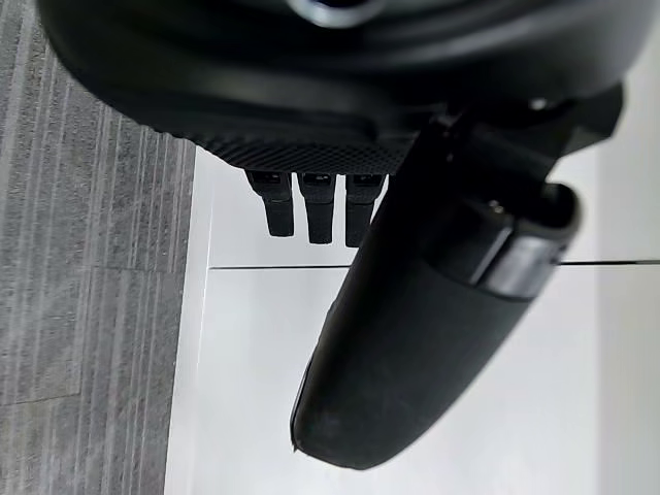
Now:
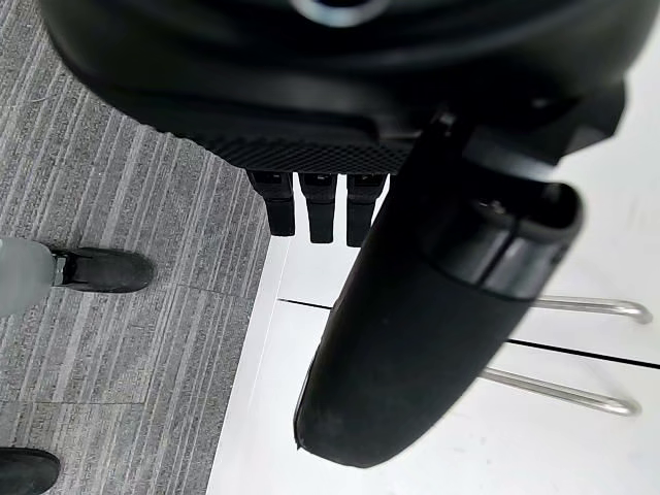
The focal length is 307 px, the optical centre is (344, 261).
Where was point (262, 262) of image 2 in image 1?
[186, 233]
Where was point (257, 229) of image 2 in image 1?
[174, 198]
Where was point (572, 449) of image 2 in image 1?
hidden
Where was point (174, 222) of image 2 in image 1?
[75, 198]
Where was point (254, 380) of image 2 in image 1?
[197, 351]
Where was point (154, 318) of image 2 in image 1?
[72, 305]
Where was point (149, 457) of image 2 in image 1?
[96, 445]
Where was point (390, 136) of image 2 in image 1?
on the gripper
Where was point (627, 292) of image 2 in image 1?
hidden
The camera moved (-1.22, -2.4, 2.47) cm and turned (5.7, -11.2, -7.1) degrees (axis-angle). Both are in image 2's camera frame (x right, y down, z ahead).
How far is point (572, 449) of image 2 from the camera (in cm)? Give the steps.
Match in image 1: hidden, so can't triangulate
Depth by eye: about 21.1 cm
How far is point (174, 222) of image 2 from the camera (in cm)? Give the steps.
Match in image 1: (75, 198)
Lens distortion: small
Without the rotation = (75, 198) rotated by (-5.7, 11.2, 7.1) degrees = (176, 211)
Shift in y = 211 - 222 = -11 px
Pixels from centre = 211 - 261 = -50 px
Depth = (focal length * move down - pixels from centre * move ahead) / shift = (307 * (-2.4) - (-50) * 2.47) / (-11) = (-736.8 - (-123.5)) / (-11) = -613.3 / (-11) = 55.8 cm
